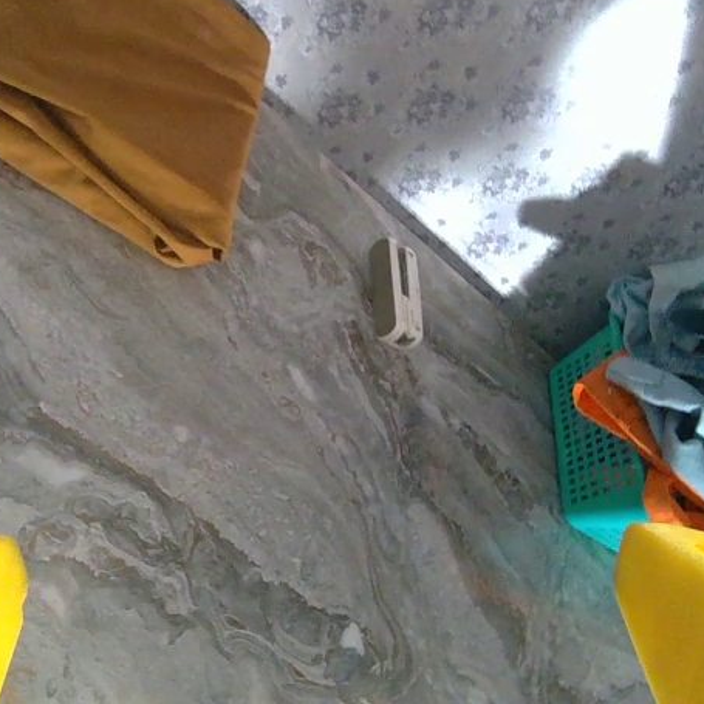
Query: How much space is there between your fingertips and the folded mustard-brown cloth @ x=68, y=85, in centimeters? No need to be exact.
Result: 36 cm
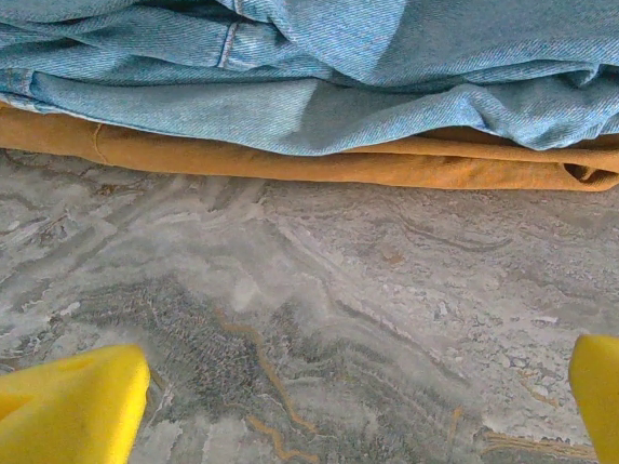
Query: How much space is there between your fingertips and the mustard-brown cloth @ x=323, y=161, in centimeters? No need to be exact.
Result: 12 cm
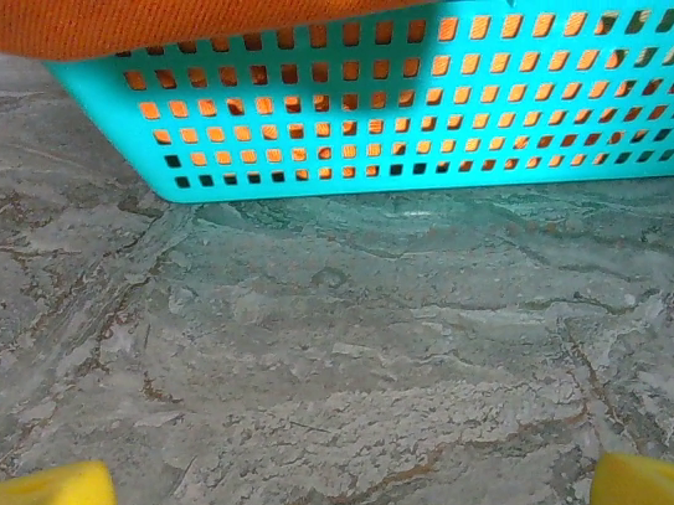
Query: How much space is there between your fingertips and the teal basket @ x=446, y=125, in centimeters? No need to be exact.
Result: 15 cm
